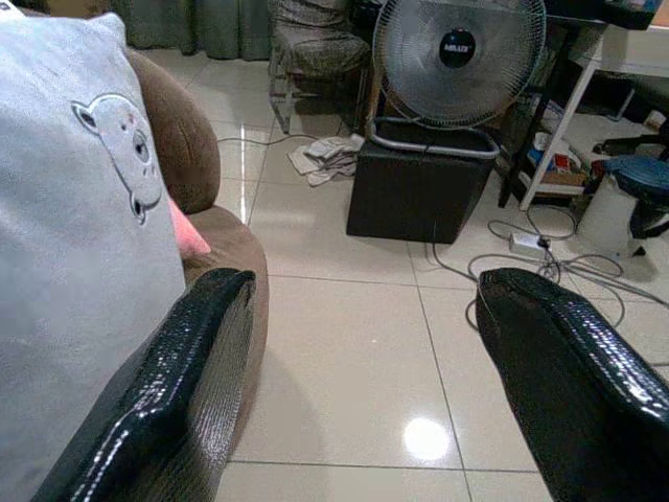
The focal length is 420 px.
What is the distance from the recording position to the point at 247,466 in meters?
0.844

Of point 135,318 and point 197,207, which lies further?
point 197,207

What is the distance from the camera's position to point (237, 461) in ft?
2.783

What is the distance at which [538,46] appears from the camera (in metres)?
1.137

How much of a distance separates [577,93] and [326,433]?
52.03 inches

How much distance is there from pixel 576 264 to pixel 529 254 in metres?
0.157

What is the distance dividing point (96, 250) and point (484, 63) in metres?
1.170

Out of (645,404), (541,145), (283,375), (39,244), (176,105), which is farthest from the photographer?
(541,145)

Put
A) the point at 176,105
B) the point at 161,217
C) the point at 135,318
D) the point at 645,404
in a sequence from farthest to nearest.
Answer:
the point at 176,105, the point at 161,217, the point at 135,318, the point at 645,404

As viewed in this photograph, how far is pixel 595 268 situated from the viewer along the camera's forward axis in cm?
142.2

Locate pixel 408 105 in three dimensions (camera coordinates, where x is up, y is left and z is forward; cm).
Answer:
(42.2, -22.2, 127.4)

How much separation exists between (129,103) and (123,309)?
17.2 cm

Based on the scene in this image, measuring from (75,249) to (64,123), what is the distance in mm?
80

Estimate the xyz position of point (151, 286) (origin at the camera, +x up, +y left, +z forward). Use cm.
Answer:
(-3.2, 15.0, 34.9)

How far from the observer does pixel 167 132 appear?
759mm

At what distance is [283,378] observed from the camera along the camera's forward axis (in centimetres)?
99.9

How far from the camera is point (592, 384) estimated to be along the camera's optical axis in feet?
0.205

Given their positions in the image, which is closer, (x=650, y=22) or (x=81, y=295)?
(x=81, y=295)

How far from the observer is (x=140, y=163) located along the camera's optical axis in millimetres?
353

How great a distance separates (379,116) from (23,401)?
1.383m

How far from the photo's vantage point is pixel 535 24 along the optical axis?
1116 millimetres

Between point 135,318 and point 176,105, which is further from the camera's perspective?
point 176,105

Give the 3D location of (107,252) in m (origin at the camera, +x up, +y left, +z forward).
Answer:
(-0.004, 0.157, 0.295)
